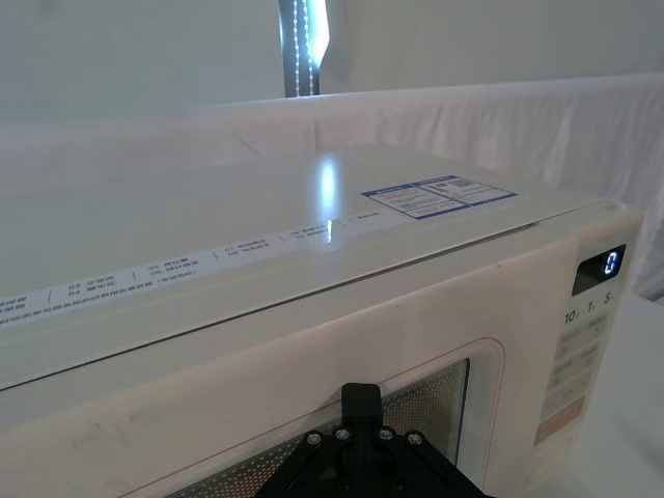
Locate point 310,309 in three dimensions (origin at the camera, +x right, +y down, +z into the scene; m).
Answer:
(-0.010, 0.025, 0.172)

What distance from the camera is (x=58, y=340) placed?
0.161m

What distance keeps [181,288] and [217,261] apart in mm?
27

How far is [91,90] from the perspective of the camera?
1.843ft

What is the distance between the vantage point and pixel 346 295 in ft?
0.585

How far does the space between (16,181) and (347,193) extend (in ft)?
1.009

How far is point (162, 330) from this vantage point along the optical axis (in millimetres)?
164

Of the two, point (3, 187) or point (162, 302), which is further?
point (3, 187)

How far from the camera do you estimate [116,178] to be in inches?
16.00

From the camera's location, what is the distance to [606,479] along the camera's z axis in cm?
34.8

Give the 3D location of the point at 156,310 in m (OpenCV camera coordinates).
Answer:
(-0.076, 0.026, 0.173)

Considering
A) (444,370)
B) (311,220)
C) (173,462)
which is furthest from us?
(311,220)

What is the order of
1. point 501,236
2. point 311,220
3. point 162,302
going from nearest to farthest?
point 162,302 < point 501,236 < point 311,220

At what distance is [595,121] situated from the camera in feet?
2.552

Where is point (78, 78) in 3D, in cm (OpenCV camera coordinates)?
(-34.8, -23.1, 55.0)

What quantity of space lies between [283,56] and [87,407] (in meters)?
0.658

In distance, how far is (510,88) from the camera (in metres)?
0.650

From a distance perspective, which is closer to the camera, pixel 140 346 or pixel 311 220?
pixel 140 346

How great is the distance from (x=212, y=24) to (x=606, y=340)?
640mm

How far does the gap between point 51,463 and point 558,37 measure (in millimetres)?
1246

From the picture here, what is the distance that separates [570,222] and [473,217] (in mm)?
56

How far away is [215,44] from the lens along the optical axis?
2.046ft

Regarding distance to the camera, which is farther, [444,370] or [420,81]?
[420,81]
